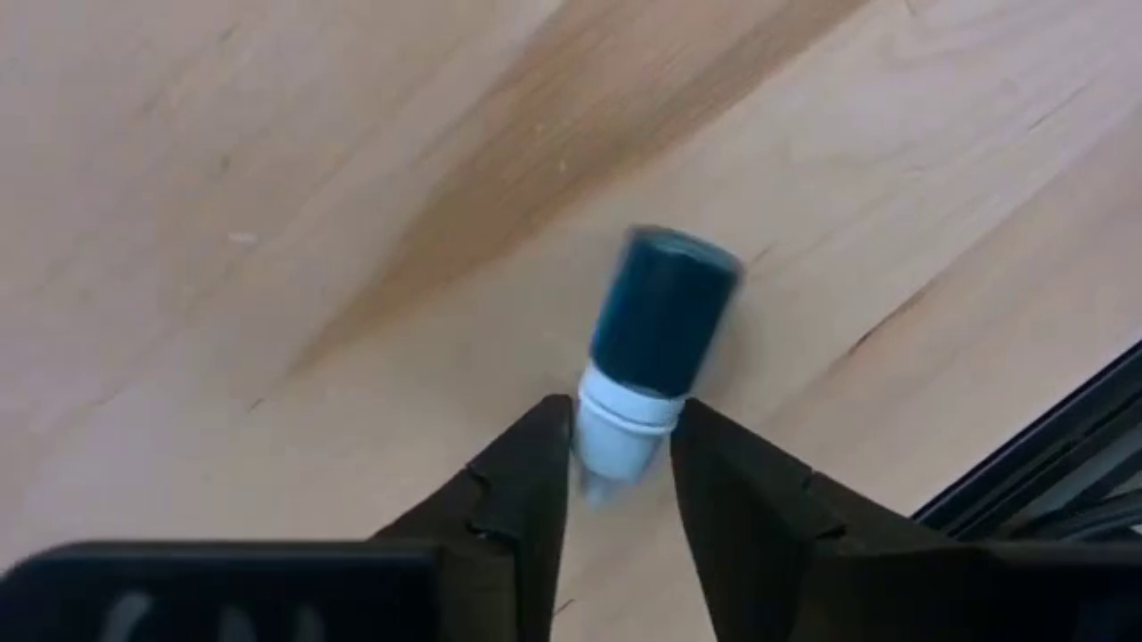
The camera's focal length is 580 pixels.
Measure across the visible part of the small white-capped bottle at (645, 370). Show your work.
Real size ~ 1.6 cm
Edge pixels: (590, 350), (691, 387)
Size in pixels = sqrt((691 - 590)**2 + (387 - 350)**2) = 108 px
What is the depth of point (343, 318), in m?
0.078
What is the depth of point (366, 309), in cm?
7.7
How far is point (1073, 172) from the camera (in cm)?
8.4
